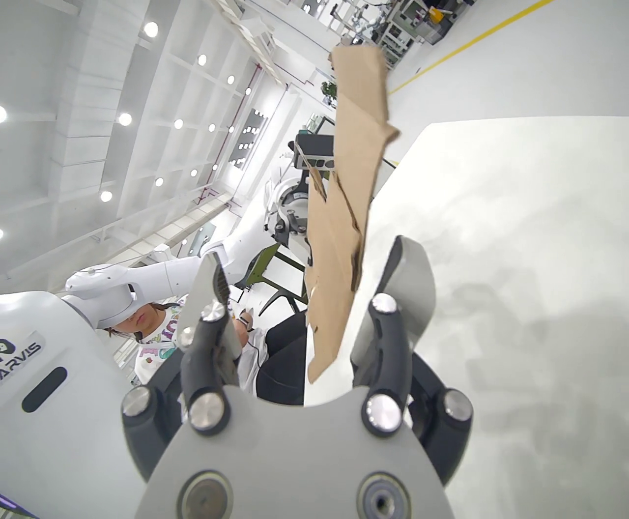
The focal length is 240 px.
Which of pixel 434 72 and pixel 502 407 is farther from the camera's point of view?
pixel 434 72

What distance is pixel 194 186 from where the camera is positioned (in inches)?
262.71

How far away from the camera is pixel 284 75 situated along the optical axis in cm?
592.6

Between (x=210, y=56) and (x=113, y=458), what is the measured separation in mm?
6621

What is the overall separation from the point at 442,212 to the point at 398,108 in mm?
3205

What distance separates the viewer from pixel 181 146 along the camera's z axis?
557.8 centimetres

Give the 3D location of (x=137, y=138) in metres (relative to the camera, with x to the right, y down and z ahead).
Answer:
(-3.370, -2.121, 4.443)

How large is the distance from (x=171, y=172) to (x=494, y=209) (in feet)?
22.087

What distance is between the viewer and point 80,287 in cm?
45.6

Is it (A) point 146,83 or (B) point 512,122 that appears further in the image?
(A) point 146,83

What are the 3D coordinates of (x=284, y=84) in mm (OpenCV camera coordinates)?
(-641, -4238, 5991)

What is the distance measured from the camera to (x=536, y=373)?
0.521ft

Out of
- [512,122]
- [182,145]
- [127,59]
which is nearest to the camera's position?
[512,122]

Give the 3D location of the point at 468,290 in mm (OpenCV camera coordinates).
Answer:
(176, 48, 253)

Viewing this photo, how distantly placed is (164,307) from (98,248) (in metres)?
5.451

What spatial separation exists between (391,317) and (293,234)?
0.765 ft

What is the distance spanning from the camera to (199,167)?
21.397 feet

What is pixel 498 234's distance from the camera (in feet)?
0.816

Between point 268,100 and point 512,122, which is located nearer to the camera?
point 512,122

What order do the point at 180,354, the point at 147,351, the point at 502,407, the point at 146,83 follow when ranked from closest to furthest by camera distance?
the point at 180,354, the point at 502,407, the point at 147,351, the point at 146,83

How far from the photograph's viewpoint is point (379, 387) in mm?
63

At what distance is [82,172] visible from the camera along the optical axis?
12.761ft

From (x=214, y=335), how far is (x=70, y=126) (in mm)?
5321
